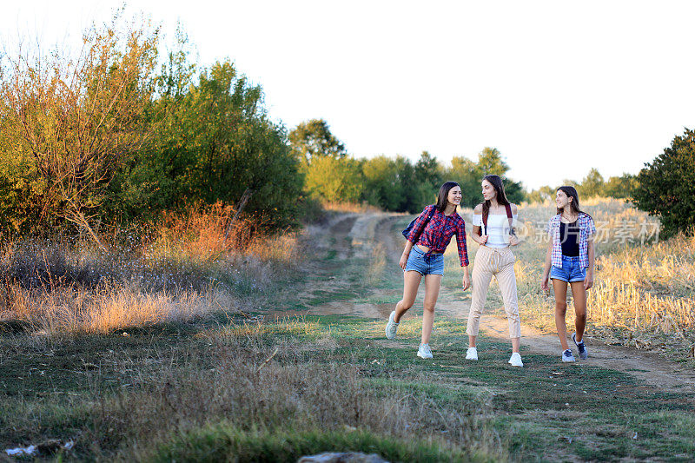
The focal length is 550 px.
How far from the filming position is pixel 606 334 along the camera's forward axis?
878 centimetres

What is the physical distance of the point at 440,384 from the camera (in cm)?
555

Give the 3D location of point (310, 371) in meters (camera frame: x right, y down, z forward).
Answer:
(-0.36, 1.38, 5.40)

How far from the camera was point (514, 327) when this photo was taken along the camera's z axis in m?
6.67

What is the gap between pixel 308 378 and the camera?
5.10 meters

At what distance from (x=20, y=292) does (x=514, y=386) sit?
763 cm

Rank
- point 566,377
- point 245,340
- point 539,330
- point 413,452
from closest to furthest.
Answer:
1. point 413,452
2. point 566,377
3. point 245,340
4. point 539,330

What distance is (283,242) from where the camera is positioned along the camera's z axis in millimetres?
19750

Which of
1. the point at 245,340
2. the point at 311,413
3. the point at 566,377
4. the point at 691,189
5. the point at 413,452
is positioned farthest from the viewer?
the point at 691,189

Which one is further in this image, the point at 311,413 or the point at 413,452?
the point at 311,413

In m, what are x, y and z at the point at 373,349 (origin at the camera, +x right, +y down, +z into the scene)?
(0.36, 1.59, 7.39)

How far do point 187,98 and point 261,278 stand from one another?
6.55 meters

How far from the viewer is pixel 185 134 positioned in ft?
54.3

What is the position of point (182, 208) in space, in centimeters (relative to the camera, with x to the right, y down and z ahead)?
(-511, -70, 1695)

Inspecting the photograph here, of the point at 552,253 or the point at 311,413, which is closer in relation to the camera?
the point at 311,413

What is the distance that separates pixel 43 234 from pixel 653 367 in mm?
11862

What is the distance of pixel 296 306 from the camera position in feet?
41.0

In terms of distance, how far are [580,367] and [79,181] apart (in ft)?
35.8

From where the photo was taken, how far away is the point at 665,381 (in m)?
6.12

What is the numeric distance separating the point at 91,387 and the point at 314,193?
44.8 meters

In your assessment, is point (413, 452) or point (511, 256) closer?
point (413, 452)

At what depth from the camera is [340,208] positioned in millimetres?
50125

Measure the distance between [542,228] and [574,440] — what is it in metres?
21.3
